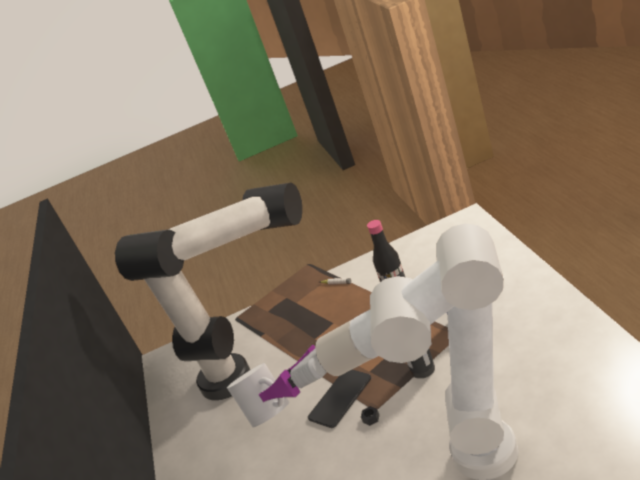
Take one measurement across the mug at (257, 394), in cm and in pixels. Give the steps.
True span ~ 8.2 cm
Edges: (245, 374), (272, 416)
Span in the image = sqrt((272 - 245)**2 + (416 - 374)**2) = 50 px
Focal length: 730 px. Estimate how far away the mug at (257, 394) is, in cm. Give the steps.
Depth = focal length * true span / span in the image = 730 * 8.2 / 50 = 119.7 cm
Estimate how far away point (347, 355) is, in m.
1.104
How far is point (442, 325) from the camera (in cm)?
159.7
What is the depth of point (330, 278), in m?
1.887
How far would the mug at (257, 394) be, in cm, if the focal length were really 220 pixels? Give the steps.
Depth = focal length * true span / span in the image = 220 * 8.2 / 50 = 36.1 cm
